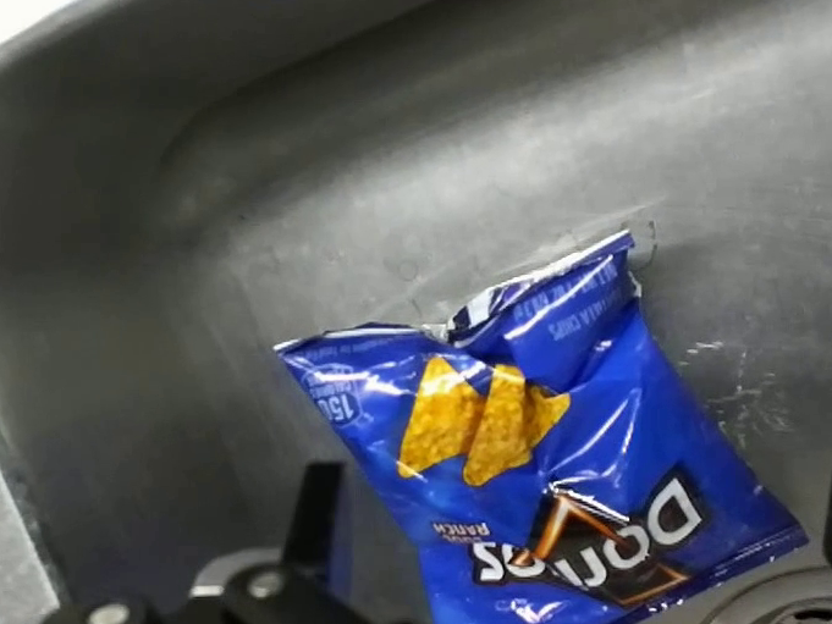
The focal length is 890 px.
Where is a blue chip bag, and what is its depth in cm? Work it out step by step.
Location: (578, 501)
Edges: (463, 308), (639, 616)
Apparent span = √((639 − 463)² + (616 − 308)²) = 355 px
Physical span ≈ 11.6 cm
Distance = focal length × physical span / apparent span = 890 × 11.6 / 355 = 29.1 cm
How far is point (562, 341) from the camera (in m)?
0.26
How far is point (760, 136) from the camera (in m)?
0.28
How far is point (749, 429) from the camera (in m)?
0.31
